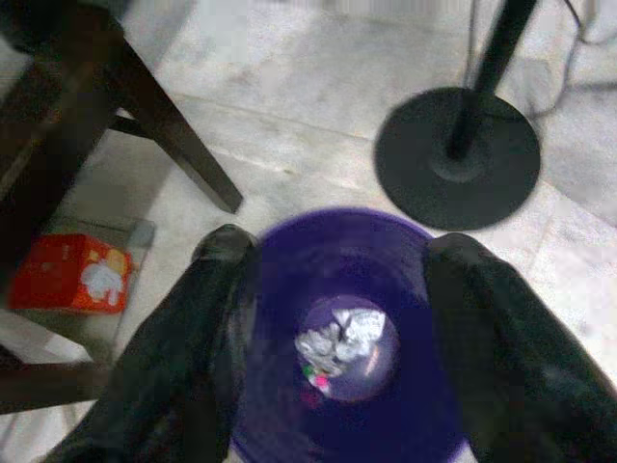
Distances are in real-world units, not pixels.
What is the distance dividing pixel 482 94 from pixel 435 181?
0.586ft

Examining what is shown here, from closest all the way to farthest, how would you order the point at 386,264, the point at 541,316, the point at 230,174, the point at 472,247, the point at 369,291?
1. the point at 541,316
2. the point at 472,247
3. the point at 386,264
4. the point at 369,291
5. the point at 230,174

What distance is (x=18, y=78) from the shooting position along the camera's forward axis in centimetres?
32.0

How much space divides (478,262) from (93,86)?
0.369m

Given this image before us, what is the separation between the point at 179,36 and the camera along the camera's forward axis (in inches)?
33.64

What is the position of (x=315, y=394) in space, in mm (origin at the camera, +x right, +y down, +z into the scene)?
(11, 252, 593)

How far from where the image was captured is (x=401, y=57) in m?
0.773

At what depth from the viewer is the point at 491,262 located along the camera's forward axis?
7.8 centimetres

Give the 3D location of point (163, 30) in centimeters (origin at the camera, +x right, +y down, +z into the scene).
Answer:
(-32.2, -44.0, 86.8)

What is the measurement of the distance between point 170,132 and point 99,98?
0.123 metres

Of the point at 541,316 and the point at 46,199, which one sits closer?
the point at 541,316

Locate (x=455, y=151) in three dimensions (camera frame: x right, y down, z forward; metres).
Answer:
(0.245, -0.127, 0.652)

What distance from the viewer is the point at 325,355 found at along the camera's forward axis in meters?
0.603

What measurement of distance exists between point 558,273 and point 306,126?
19.80 inches

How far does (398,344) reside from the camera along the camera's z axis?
23.85 inches

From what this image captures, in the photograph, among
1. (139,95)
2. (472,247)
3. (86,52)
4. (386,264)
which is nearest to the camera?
(472,247)

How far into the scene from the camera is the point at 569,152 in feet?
2.213

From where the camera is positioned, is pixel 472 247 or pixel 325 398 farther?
pixel 325 398

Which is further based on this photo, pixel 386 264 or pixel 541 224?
pixel 541 224

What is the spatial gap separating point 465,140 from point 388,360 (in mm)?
364

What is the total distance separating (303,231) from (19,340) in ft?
1.422

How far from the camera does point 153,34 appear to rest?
2.847ft

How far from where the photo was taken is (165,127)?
465 mm
